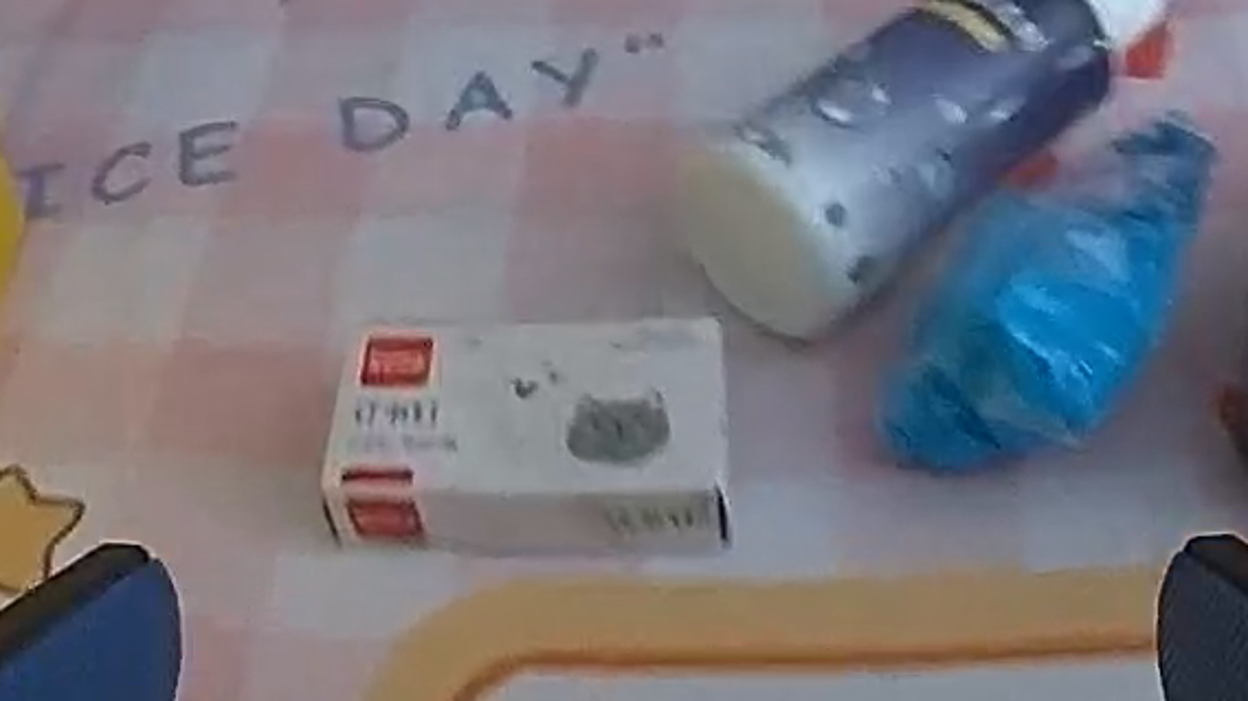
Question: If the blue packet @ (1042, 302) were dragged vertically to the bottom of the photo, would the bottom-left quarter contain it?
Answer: no

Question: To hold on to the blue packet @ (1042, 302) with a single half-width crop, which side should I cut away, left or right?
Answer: left

